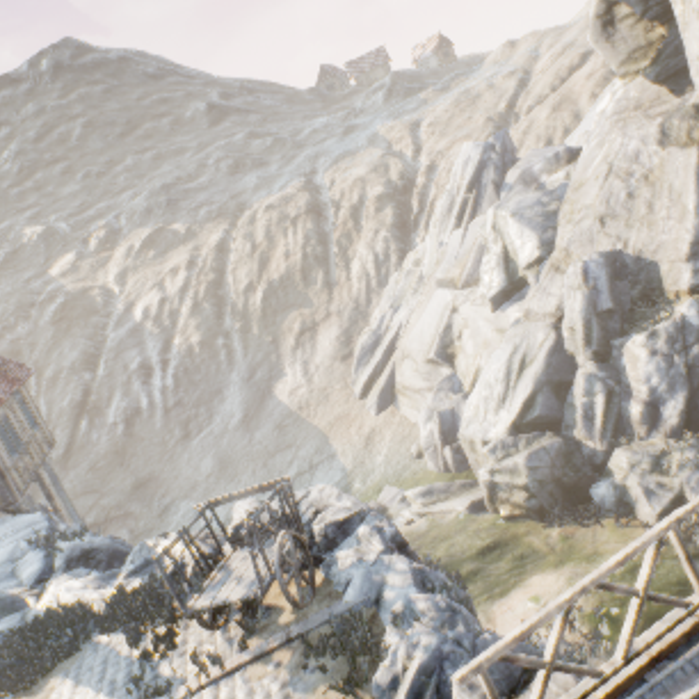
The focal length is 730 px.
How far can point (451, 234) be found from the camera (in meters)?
41.8

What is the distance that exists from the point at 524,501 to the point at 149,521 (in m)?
23.8

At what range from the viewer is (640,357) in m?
26.3

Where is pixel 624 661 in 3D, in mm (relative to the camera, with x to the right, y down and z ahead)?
(2782, 3123, 7796)

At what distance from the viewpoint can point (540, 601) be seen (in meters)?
21.1

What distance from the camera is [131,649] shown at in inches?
503

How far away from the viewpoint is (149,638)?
1288 centimetres

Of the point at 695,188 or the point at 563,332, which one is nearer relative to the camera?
the point at 695,188

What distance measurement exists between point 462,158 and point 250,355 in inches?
785

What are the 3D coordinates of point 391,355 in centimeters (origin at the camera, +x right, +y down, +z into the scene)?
(245, 15, 4372)

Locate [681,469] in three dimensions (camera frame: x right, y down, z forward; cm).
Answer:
(1035, 363, 2357)

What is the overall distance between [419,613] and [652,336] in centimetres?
1887

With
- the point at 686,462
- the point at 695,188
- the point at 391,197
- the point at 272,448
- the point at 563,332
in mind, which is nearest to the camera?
the point at 686,462

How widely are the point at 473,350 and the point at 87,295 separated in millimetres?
42351

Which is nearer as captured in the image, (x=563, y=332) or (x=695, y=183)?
(x=695, y=183)

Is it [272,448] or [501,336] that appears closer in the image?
[501,336]

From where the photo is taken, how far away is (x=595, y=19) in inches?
1214

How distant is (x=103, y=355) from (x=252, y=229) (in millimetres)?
16663

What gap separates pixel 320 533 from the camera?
1280cm

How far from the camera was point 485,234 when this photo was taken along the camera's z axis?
3657cm

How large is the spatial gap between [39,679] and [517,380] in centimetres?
2199

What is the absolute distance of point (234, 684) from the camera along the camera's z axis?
10748 mm

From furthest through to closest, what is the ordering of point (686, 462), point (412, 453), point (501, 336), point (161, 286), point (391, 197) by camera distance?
point (161, 286)
point (391, 197)
point (412, 453)
point (501, 336)
point (686, 462)
